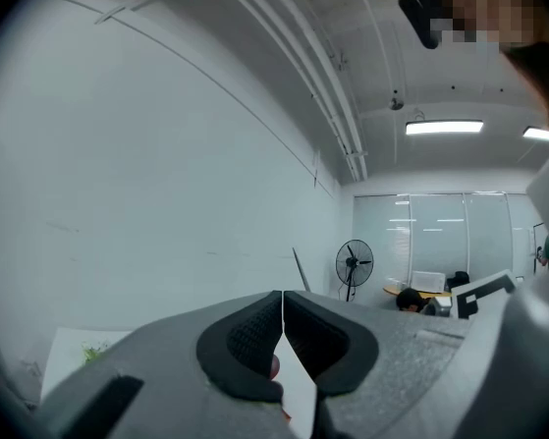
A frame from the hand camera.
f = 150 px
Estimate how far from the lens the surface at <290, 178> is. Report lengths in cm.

about 146.8cm

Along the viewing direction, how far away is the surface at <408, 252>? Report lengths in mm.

about 2025mm

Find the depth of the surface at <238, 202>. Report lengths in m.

about 0.968m

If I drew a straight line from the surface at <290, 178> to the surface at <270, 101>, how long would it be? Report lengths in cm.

about 79.3cm

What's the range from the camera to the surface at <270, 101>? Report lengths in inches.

about 48.0in

